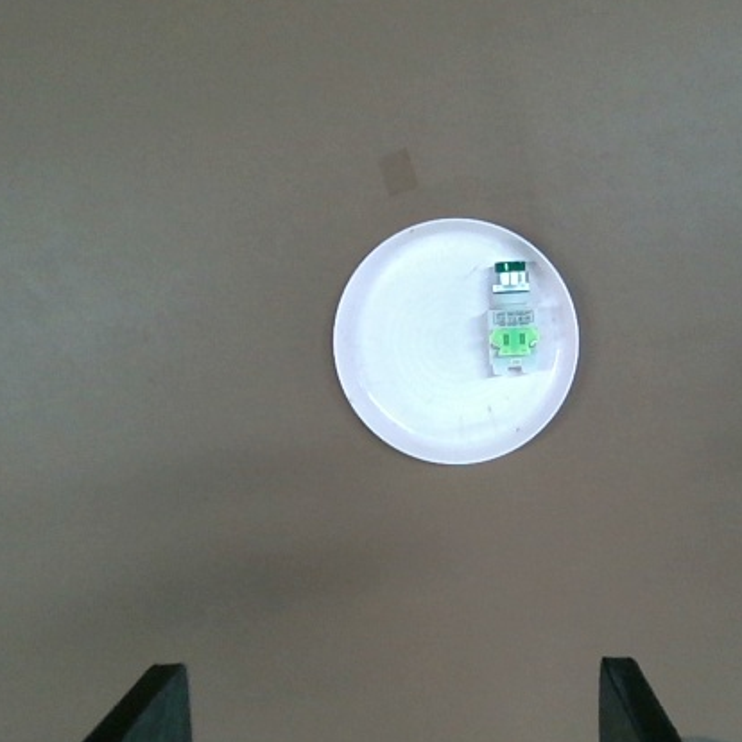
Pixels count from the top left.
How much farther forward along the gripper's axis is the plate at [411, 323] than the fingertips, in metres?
0.384
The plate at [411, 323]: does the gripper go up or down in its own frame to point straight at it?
up
